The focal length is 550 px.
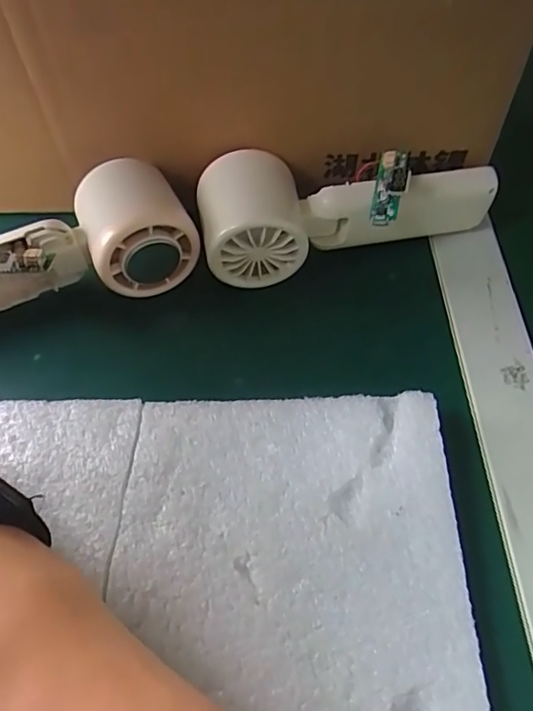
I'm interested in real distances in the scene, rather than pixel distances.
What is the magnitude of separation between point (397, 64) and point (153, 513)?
9.56 inches

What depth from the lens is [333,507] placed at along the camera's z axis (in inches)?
9.34

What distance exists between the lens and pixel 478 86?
0.275m

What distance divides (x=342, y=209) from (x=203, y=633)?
0.703 feet

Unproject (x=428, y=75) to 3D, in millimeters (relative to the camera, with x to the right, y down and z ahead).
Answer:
(80, -138, 271)

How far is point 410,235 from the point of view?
32.9cm

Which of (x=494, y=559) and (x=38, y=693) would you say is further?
(x=494, y=559)

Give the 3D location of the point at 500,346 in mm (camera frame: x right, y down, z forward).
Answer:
(127, -5, 298)

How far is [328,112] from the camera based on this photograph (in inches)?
12.07

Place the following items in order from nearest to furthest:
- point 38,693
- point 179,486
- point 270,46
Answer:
point 38,693
point 179,486
point 270,46

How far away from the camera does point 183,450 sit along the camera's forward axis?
25.3 centimetres

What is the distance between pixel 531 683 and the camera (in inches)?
8.42

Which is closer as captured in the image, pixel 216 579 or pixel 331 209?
pixel 216 579

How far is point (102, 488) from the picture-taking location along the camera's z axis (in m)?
0.243

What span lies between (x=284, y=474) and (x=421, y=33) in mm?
211

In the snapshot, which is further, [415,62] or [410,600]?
[415,62]

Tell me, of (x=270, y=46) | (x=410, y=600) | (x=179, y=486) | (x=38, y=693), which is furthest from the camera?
(x=270, y=46)

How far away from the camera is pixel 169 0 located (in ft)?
0.841

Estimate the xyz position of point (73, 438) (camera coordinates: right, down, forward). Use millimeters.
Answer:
(-90, 38, 255)

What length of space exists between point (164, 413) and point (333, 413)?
8.1 cm

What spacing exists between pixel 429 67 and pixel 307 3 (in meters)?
0.066

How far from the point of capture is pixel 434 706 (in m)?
0.202
